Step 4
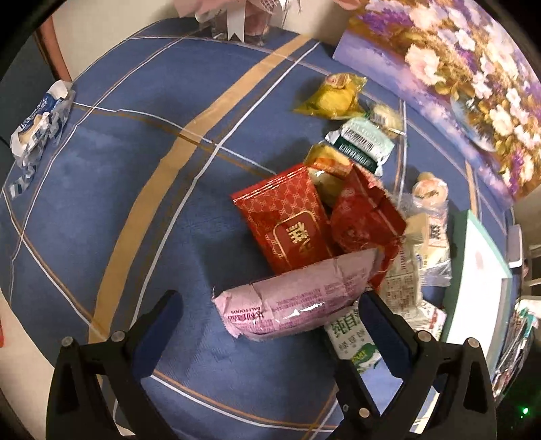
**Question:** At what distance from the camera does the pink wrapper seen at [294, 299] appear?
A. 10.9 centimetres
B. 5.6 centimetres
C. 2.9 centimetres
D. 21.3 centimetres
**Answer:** A

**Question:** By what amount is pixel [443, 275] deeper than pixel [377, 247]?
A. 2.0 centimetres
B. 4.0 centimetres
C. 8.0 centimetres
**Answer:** B

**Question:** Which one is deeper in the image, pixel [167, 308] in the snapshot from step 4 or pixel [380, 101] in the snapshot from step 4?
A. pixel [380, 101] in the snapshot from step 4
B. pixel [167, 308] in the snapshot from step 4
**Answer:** A

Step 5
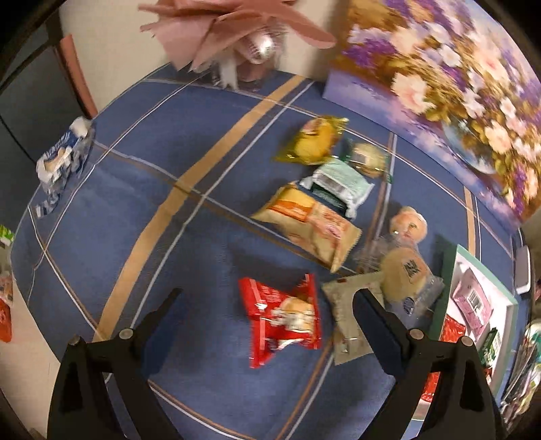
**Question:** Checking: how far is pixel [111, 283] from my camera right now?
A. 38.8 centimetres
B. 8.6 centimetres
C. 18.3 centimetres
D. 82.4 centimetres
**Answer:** C

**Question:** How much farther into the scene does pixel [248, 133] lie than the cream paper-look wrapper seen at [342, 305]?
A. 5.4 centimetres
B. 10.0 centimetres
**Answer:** B

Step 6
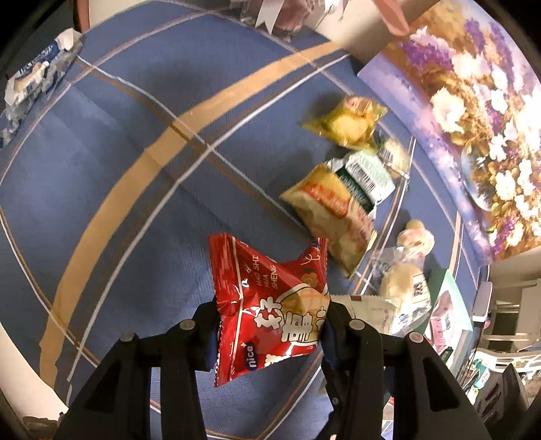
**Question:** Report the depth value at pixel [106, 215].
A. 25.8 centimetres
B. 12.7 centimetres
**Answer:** B

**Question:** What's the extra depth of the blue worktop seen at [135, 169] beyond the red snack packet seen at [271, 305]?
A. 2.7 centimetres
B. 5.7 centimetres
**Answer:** B

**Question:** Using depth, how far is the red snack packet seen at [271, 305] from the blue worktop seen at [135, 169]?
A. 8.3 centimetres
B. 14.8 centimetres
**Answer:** B

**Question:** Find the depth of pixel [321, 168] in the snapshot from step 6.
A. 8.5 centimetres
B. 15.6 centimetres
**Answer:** B

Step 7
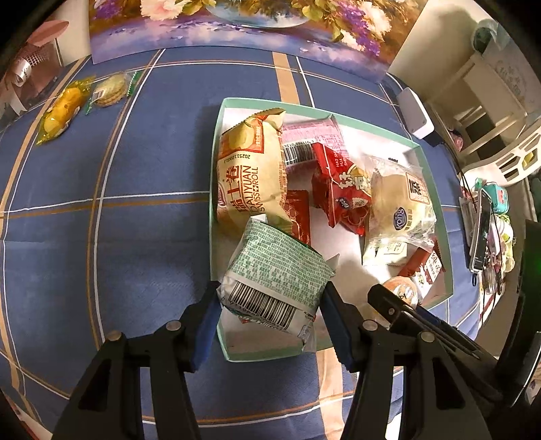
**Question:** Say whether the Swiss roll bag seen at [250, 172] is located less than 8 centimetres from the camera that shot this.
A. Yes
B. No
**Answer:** B

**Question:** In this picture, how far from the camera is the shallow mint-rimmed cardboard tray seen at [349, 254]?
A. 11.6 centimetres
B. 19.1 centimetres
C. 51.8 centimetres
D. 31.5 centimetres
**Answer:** B

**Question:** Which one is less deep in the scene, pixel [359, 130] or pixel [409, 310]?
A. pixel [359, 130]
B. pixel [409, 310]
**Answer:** B

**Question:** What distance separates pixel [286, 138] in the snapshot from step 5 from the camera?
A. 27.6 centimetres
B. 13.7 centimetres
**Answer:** A

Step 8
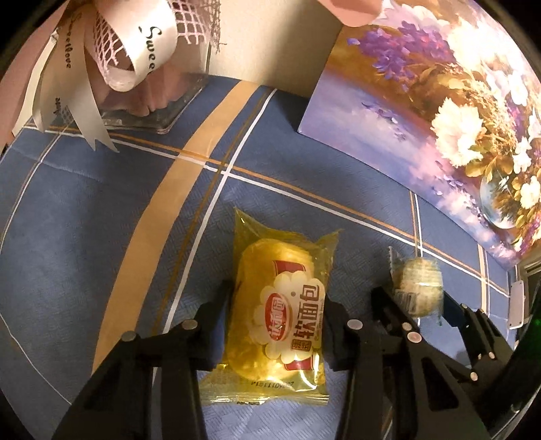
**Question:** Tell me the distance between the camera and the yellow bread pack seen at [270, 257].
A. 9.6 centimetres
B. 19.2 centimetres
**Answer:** A

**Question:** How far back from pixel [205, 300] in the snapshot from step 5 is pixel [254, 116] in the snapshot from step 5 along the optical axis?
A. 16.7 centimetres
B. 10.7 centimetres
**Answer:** B

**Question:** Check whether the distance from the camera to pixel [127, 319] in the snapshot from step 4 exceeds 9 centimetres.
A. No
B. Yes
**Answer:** B

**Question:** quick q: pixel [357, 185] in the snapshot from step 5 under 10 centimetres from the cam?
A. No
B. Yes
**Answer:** A

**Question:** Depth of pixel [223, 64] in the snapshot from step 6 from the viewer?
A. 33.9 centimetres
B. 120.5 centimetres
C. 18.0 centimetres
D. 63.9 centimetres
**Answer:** C

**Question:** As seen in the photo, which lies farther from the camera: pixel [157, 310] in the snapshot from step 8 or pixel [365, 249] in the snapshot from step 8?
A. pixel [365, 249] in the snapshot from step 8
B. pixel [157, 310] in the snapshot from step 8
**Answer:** A

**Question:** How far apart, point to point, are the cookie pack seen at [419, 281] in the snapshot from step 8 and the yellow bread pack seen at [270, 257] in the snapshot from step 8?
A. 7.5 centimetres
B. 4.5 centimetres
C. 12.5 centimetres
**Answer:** C

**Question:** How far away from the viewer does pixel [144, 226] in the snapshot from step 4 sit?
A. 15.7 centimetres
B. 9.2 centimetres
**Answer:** A

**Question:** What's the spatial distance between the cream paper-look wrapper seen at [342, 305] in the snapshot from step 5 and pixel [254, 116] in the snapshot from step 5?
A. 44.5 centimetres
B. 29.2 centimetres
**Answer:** B

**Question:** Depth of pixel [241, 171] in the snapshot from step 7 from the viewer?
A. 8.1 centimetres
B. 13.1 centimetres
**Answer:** B

